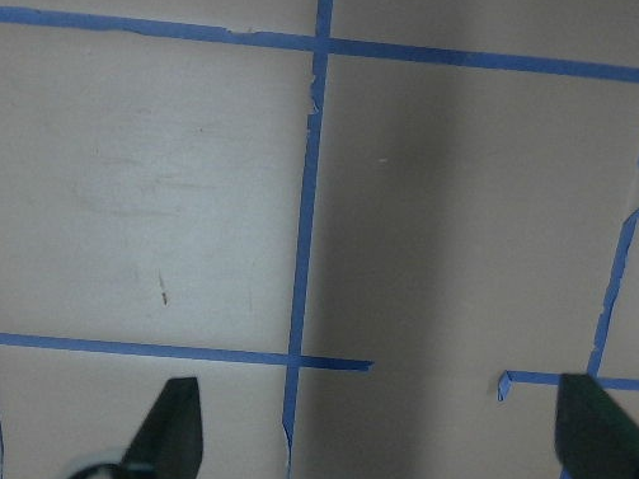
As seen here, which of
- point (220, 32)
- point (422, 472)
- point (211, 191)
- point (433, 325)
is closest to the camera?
point (220, 32)

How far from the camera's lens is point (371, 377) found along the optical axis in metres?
0.475

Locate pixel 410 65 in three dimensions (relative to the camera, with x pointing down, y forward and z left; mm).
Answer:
(-118, 404, -62)

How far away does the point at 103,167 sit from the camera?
1.390ft

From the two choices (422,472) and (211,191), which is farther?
(422,472)

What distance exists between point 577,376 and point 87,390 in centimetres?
43.0

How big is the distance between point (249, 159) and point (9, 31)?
17.7 cm

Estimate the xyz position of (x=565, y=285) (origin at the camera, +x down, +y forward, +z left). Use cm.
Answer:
(3.5, 45.1, -18.9)

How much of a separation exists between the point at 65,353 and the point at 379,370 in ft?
0.809

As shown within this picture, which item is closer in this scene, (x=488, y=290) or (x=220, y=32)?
(x=220, y=32)

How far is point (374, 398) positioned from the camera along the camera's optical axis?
480 millimetres

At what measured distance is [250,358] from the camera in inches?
18.48

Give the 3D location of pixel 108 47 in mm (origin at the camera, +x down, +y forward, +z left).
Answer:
(-128, 401, 141)

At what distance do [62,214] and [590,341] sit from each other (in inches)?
16.27

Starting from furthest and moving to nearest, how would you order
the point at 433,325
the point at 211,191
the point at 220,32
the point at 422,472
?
the point at 422,472
the point at 433,325
the point at 211,191
the point at 220,32

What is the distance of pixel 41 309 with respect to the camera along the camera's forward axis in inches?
17.98

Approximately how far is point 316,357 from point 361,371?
0.038 metres

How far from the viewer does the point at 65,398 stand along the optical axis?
0.480 meters

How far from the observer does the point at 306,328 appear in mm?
461

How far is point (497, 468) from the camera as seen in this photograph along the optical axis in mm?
500

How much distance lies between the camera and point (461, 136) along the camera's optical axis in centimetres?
41.8

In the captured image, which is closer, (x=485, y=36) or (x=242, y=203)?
(x=485, y=36)

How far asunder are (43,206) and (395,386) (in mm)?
300
